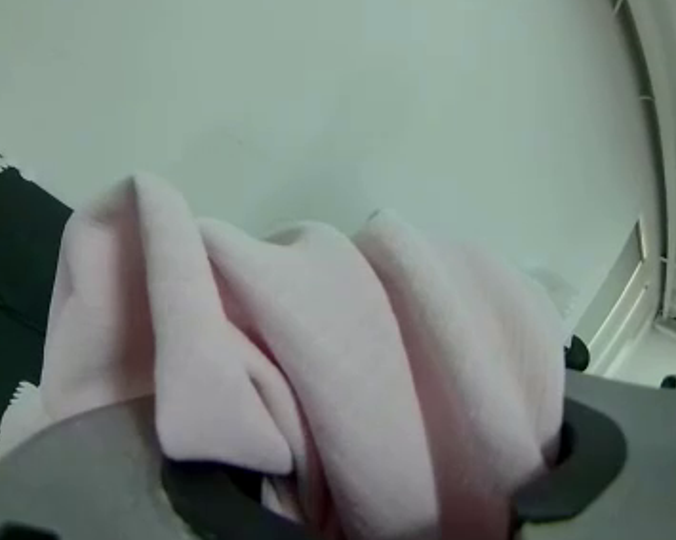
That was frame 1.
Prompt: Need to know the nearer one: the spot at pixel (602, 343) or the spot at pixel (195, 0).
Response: spot at pixel (195, 0)

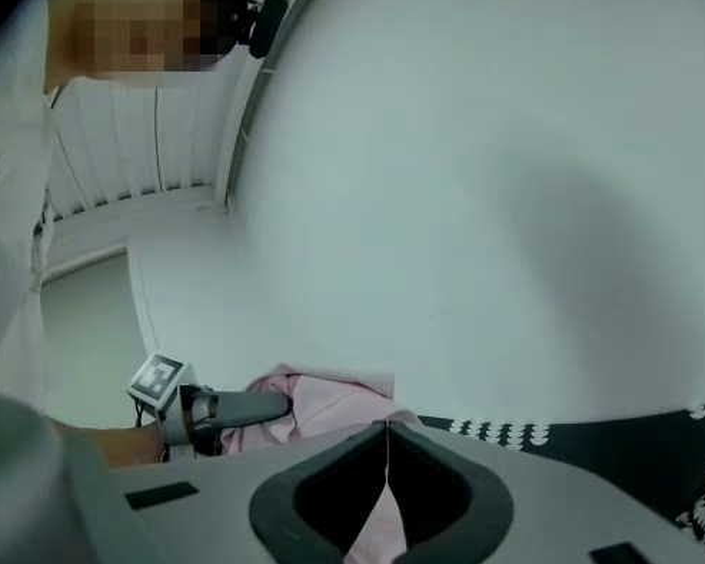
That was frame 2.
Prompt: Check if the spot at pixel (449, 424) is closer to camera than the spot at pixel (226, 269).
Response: yes

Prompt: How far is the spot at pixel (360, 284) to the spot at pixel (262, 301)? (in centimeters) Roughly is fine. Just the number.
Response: 131

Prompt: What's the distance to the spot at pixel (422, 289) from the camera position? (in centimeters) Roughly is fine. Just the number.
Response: 62

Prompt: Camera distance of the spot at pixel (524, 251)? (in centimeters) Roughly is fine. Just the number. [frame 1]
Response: 120

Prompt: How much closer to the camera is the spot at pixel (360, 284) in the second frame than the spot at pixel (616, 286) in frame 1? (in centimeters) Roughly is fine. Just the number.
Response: 167

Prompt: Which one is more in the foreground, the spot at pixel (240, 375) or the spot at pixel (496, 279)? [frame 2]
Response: spot at pixel (496, 279)

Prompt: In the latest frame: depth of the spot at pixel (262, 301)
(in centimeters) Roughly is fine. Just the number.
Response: 184

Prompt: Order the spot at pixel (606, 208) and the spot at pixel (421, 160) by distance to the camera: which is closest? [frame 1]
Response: spot at pixel (421, 160)

